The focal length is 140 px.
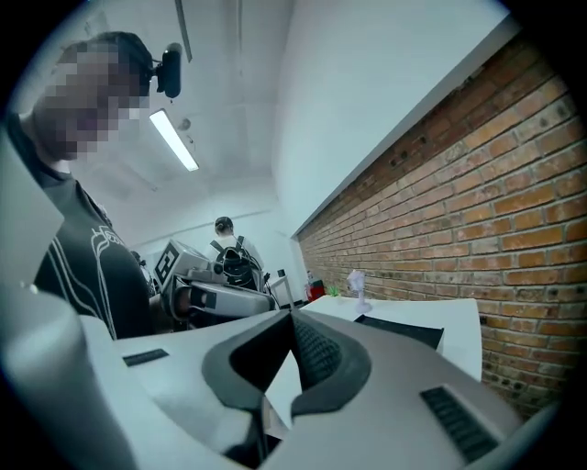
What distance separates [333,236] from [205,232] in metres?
2.479

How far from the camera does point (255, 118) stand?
1.635 metres

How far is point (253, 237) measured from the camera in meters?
2.679

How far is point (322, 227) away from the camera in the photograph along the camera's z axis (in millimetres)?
1543

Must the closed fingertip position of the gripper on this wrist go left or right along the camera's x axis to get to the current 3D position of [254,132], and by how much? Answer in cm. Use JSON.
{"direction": "left", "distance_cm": 63.2}

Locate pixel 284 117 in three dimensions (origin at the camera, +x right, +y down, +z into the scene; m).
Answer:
(-0.105, -1.415, 1.328)

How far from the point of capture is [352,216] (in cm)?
98.9

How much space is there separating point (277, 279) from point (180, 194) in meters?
2.808

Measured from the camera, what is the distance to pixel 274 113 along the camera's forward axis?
160.0cm

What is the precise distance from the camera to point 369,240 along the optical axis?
34.37 inches

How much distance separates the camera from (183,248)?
16.1 centimetres

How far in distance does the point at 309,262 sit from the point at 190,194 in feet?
9.477

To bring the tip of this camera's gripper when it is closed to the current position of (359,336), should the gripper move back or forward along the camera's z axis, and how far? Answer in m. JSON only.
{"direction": "back", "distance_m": 0.047}

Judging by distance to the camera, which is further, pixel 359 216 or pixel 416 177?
pixel 359 216

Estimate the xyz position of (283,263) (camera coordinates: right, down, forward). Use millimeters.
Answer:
(-192, 523, 2670)

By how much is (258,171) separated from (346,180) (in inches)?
104.16

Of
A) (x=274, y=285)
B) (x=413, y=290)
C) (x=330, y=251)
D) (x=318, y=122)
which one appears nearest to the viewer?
(x=413, y=290)

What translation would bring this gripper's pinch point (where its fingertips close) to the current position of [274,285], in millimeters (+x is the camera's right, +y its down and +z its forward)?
(-262, 637, 1781)

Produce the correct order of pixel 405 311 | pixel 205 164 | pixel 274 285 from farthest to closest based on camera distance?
pixel 205 164 → pixel 274 285 → pixel 405 311

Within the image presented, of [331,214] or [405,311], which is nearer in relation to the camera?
[405,311]

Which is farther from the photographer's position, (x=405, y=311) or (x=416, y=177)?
(x=416, y=177)

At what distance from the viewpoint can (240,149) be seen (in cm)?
219.4

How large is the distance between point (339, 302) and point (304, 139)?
50.71 inches

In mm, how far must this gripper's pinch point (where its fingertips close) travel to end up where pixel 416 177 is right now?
721

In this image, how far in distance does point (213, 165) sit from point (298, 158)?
81.71 inches

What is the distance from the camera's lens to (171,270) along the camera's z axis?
0.467 ft

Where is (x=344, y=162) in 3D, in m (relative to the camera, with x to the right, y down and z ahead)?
(0.295, -0.433, 0.724)
